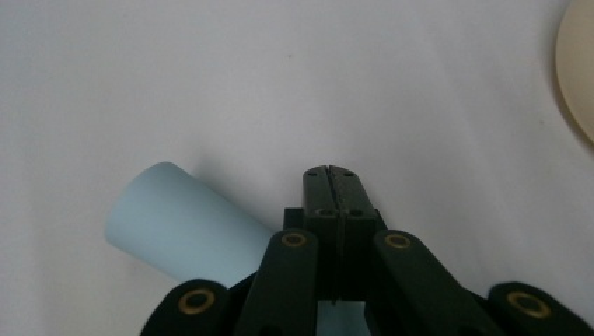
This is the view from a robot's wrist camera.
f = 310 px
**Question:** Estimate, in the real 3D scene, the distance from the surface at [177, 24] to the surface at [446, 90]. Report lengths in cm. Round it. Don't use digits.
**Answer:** twelve centimetres

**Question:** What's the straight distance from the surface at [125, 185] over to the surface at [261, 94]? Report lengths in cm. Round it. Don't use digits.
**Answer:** six centimetres

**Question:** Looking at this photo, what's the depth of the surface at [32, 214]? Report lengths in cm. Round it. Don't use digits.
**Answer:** eleven centimetres

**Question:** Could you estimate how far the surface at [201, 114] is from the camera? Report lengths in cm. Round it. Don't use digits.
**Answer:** twelve centimetres

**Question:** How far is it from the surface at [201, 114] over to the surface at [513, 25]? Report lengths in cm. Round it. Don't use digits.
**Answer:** fourteen centimetres

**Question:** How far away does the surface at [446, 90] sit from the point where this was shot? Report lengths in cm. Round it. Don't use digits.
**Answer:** twelve centimetres

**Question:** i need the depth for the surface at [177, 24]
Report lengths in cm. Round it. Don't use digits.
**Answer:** thirteen centimetres

